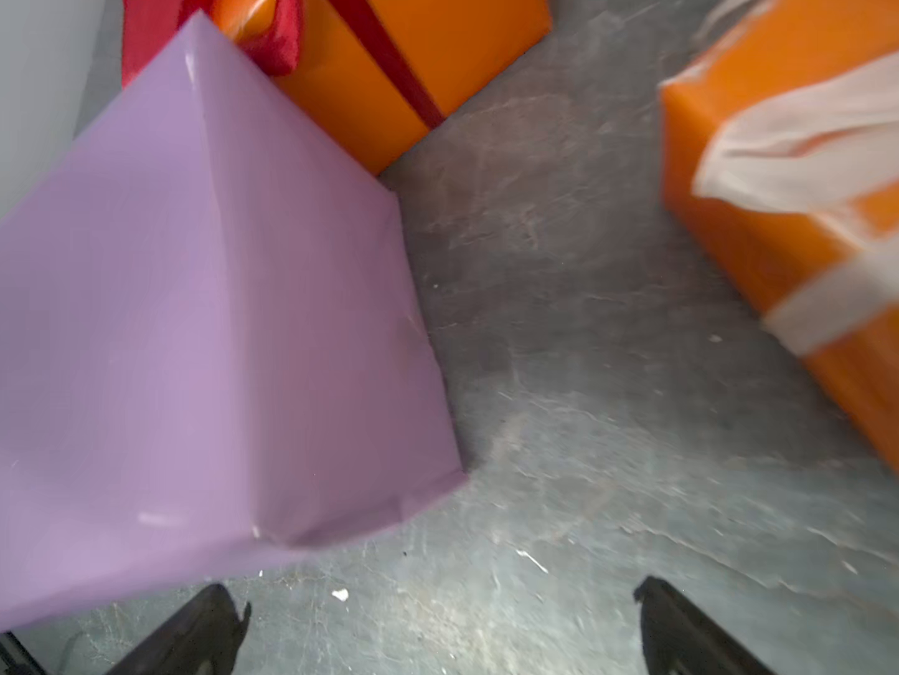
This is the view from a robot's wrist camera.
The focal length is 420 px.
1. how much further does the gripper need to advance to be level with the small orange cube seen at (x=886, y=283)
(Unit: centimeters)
3.3cm
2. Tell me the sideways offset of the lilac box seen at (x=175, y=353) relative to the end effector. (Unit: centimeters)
left by 7.9cm
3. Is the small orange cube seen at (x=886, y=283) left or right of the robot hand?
right
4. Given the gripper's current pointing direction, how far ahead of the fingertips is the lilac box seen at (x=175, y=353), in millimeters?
50mm
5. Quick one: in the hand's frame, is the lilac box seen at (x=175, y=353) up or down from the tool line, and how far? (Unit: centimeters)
up by 3.5cm
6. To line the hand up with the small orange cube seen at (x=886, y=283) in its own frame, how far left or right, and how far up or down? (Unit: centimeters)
right by 10.4cm / up by 6.0cm
